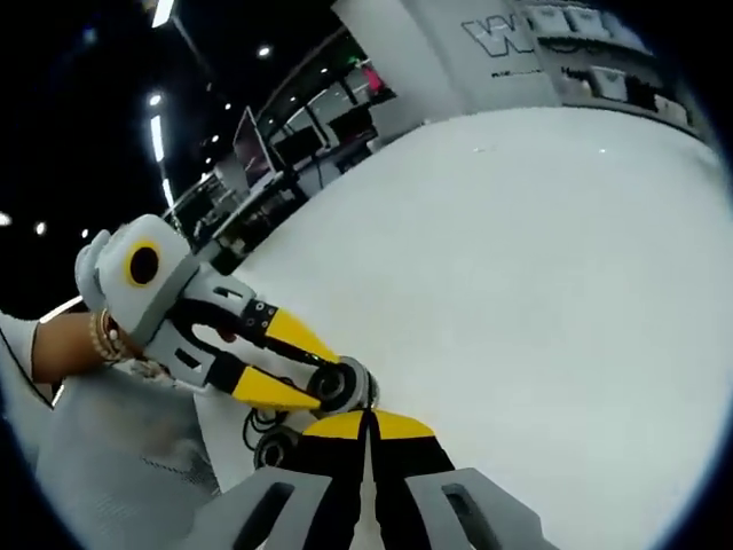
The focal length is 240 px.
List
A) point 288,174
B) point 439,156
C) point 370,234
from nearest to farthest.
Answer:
point 370,234 < point 439,156 < point 288,174

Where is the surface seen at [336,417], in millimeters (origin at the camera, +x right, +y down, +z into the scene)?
(-14, 54, 91)

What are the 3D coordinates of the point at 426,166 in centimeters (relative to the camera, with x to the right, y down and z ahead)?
(9.3, -20.1, 35.7)

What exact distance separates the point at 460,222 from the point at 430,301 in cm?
9.1

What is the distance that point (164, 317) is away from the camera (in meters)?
0.12

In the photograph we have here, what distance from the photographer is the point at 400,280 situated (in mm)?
192

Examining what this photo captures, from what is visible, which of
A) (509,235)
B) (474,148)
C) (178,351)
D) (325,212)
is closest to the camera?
(178,351)

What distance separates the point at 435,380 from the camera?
0.392ft

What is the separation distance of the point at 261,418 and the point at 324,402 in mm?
88

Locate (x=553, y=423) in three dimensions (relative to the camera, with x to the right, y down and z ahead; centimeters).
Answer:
(8.0, 5.9, 7.0)

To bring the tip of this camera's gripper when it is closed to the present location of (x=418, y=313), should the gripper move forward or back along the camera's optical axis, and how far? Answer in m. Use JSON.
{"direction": "forward", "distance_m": 0.034}

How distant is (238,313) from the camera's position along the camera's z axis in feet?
0.45

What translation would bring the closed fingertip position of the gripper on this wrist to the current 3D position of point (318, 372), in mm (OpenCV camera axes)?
(-34, -12, 8)

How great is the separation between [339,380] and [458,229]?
157 millimetres

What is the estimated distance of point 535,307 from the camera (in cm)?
11.4

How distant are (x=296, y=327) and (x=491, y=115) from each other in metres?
0.68

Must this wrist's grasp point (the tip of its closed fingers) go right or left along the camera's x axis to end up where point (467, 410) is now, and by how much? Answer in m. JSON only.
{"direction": "right", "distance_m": 0.043}

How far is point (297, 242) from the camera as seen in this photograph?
41.4 centimetres

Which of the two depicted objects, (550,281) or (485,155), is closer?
(550,281)

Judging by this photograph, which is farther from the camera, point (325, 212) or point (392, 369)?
point (325, 212)

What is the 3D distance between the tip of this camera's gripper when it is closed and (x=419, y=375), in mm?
27

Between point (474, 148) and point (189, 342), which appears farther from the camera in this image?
point (474, 148)

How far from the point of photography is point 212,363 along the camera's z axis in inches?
4.48

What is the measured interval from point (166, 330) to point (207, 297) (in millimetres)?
40

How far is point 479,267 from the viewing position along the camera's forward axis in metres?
0.16

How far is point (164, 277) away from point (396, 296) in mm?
167

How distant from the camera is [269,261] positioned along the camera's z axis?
43.1cm
